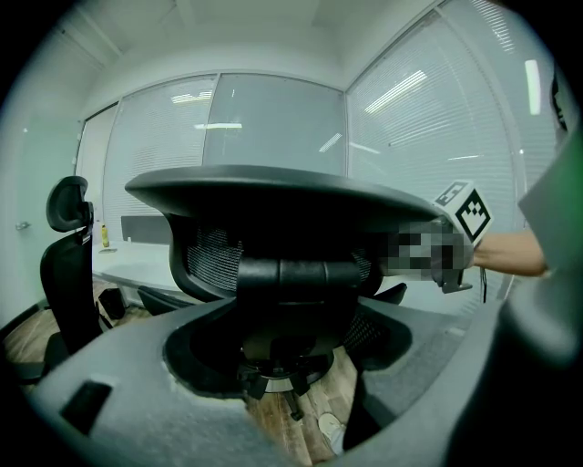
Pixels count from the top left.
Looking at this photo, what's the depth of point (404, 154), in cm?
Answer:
About 61.2 cm.
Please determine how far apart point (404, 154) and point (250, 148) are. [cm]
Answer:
About 108.7 cm.
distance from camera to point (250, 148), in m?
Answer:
About 0.990 m.
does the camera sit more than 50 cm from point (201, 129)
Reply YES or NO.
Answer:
YES.
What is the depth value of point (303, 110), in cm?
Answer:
About 101.3 cm.
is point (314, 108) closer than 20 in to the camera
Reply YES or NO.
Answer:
NO.
